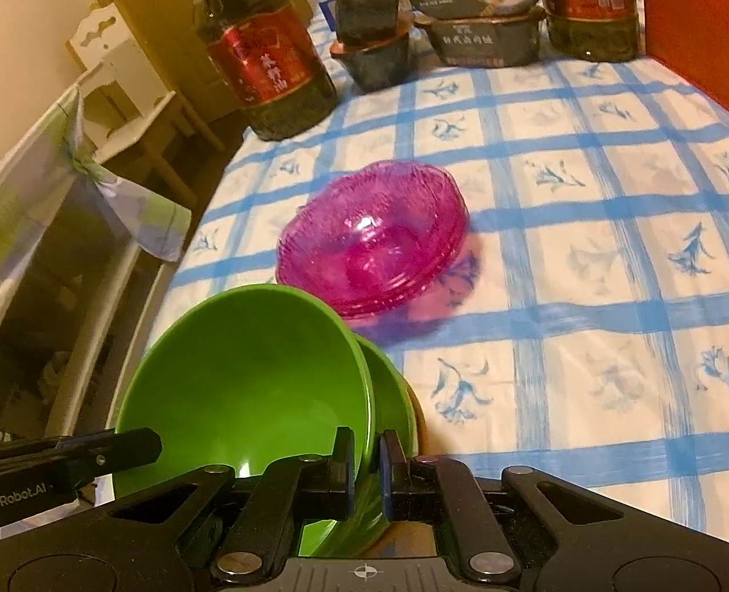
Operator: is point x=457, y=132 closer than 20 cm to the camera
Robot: nope
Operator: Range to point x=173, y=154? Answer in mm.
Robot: roughly 2056 mm
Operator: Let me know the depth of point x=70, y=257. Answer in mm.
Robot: roughly 1166 mm
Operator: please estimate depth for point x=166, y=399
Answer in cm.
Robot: roughly 19.8 cm
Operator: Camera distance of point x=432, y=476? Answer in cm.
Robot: roughly 9.3 cm
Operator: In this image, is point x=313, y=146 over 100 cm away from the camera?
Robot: nope
